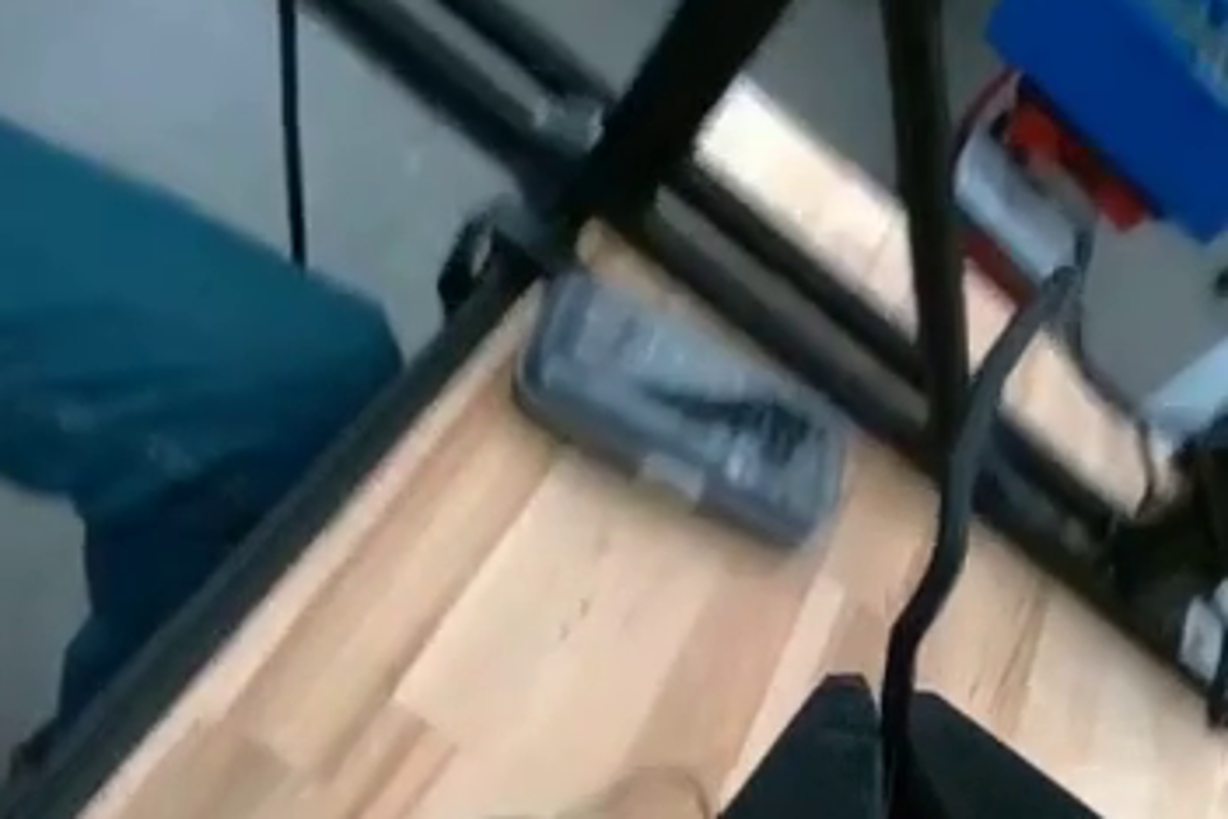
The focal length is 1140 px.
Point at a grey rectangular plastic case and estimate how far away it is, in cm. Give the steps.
Position in the image: (638, 386)
Edge pixels: (534, 335), (837, 487)
Apparent span = √((837 - 534)² + (487 - 335)²) = 339 px
Real span ≈ 15.5 cm
Depth = focal length × real span / apparent span = 1140 × 15.5 / 339 = 52.1 cm
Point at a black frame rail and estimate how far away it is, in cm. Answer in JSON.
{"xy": [505, 82], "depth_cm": 55.1}
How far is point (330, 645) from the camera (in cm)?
39.9
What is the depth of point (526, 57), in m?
0.565
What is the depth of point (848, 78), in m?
2.168
